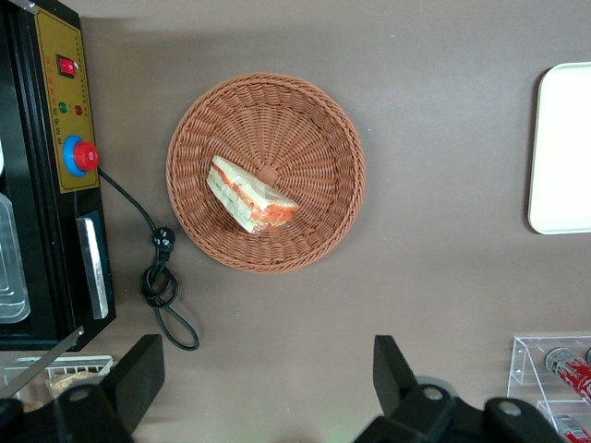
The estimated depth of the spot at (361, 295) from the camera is 0.623 metres.
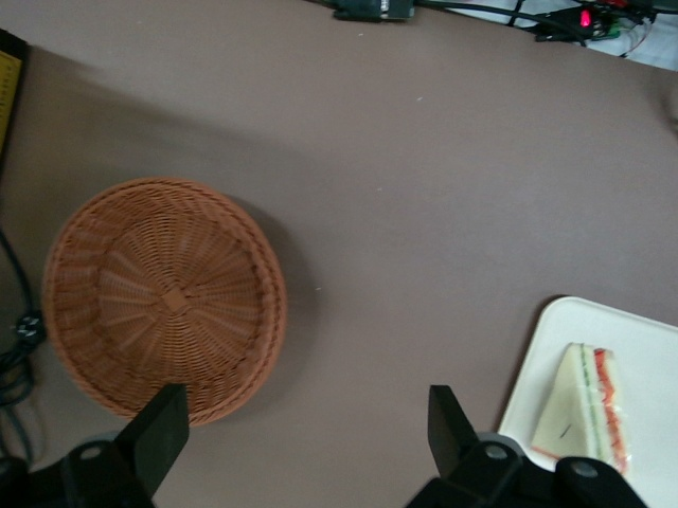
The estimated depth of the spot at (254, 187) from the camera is 0.503 metres.
